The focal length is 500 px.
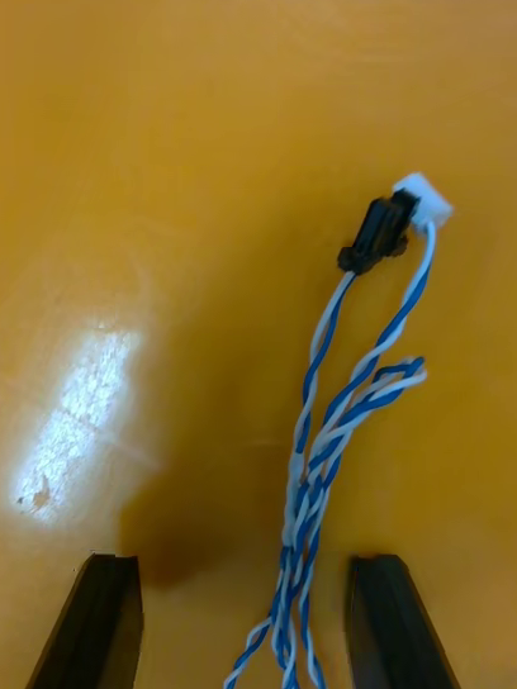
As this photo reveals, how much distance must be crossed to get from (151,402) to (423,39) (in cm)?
7.6

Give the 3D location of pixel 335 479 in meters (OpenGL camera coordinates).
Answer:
(0.015, -0.026, -0.098)

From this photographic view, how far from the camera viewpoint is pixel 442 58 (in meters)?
0.074

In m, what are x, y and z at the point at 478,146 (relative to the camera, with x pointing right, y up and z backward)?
(0.034, 0.031, -0.077)

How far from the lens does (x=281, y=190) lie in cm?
8.2

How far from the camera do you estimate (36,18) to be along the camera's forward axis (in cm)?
7.7

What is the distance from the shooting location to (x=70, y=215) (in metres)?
0.086

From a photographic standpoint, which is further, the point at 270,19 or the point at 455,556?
the point at 455,556

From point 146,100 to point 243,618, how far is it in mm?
106

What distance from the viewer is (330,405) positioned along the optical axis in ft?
0.302

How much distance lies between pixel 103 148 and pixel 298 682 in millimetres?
120

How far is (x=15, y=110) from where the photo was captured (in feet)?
0.267

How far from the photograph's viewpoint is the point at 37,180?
8.5cm

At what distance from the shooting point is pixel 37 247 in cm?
8.9

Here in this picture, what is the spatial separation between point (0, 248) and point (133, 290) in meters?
0.026

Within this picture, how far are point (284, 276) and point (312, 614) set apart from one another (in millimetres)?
74

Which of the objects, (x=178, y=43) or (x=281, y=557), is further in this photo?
(x=281, y=557)

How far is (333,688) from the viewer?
11.6 centimetres

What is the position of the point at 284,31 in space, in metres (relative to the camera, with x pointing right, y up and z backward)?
(0.004, 0.048, -0.074)

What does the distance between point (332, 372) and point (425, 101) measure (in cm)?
4.7

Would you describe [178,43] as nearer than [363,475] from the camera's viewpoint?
Yes
